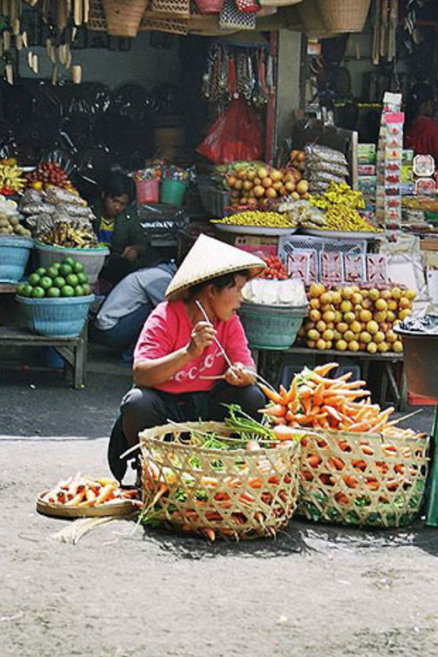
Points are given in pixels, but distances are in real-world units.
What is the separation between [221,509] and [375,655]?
132 cm

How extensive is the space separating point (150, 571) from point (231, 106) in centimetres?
725

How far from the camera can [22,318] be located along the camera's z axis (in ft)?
33.9

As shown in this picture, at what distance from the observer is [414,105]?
1478cm

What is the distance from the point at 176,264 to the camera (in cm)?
1138

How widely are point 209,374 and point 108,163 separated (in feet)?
21.7

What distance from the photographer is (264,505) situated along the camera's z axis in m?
6.07

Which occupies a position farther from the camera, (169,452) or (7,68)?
(7,68)

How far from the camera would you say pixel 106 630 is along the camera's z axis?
5008mm

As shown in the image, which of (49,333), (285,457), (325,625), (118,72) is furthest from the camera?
(118,72)

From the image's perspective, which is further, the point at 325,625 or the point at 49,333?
the point at 49,333

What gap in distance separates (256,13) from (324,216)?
1900 mm

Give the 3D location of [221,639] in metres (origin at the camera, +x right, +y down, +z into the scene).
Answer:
(0.01, 1.14, 4.97)

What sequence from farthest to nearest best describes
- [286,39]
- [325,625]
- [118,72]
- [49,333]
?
[118,72] → [286,39] → [49,333] → [325,625]

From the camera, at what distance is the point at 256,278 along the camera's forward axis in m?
9.61

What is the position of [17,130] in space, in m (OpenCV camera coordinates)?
(-1.97, -1.93, 13.25)

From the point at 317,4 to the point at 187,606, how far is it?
705 cm

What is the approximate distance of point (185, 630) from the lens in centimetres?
505

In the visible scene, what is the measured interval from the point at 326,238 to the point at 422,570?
4703 millimetres

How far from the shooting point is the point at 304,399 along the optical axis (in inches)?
261

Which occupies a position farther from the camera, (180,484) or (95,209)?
(95,209)

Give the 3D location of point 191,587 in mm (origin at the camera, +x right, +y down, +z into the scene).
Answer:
(-113, 1055, 5550)

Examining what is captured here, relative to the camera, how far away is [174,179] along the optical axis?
12250mm
